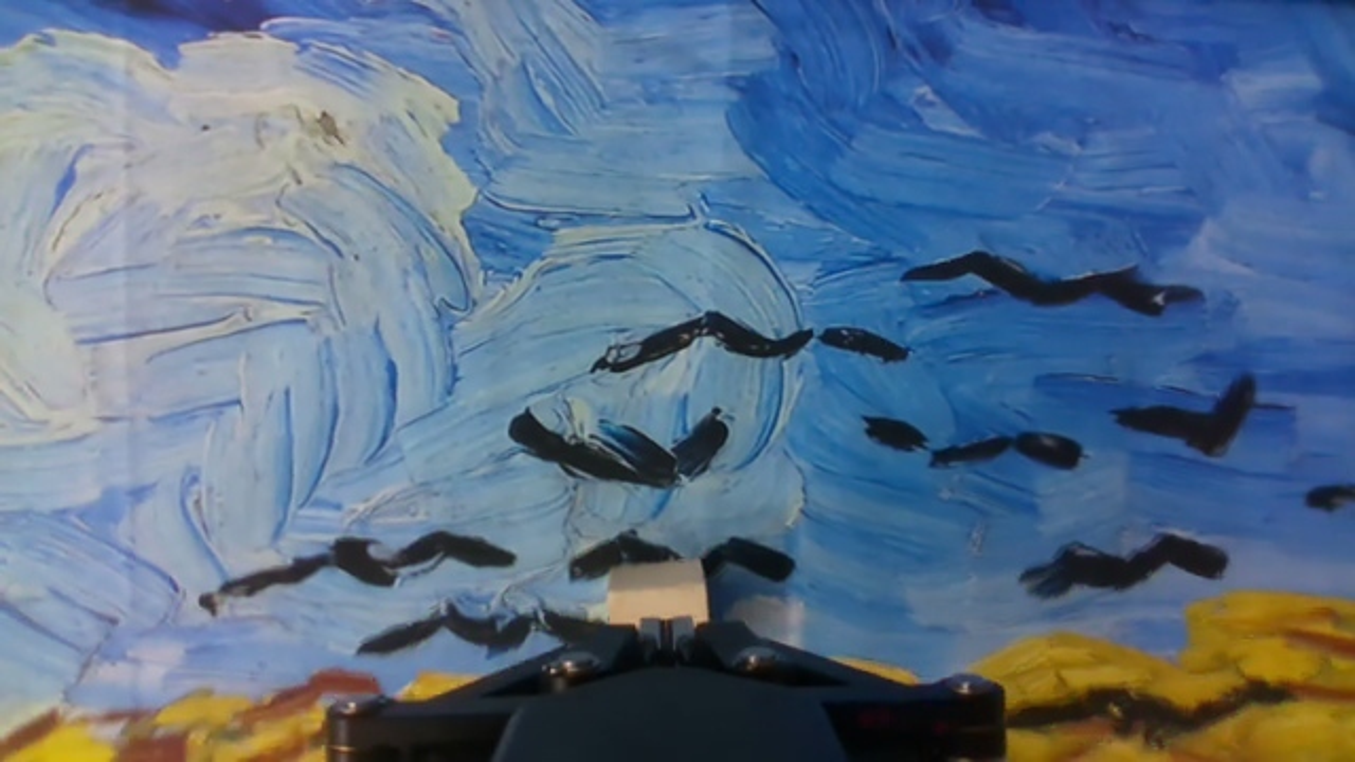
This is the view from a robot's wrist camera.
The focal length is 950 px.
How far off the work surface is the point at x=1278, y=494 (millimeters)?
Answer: Its height is 0 mm.
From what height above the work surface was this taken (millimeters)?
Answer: The camera is at 310 mm.
